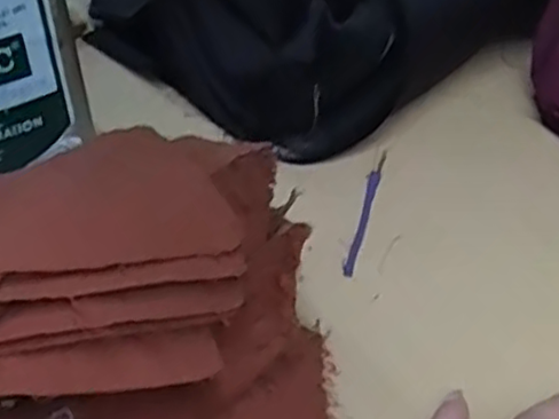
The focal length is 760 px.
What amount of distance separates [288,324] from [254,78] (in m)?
0.200

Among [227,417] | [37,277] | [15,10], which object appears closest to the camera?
[37,277]

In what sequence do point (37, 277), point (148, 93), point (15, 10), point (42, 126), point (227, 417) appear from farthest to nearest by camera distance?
point (148, 93) → point (42, 126) → point (15, 10) → point (227, 417) → point (37, 277)

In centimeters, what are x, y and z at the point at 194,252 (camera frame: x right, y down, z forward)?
(-3.1, 1.6, 27.7)

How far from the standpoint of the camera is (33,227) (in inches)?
10.29

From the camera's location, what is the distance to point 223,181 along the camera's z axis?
1.014 ft

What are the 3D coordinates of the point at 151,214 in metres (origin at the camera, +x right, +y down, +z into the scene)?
(-0.048, 0.002, 0.283)

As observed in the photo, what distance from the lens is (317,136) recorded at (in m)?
0.453

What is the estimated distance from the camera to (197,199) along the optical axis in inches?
11.75

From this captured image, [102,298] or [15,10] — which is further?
[15,10]

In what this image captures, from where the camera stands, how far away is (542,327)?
54.3 cm

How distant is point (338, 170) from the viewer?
453 mm

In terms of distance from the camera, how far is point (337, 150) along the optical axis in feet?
1.525

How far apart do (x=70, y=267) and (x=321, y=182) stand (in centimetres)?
21.8

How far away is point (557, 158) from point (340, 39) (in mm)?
189

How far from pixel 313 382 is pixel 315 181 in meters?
0.161

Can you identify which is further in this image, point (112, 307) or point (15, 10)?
point (15, 10)

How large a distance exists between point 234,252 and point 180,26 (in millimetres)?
242

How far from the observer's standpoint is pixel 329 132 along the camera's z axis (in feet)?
1.494

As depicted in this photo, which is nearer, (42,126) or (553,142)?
(42,126)

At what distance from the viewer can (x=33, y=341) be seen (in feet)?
0.783

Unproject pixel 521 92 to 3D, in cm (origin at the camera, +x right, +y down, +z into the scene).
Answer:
(16.5, -8.0, 52.0)
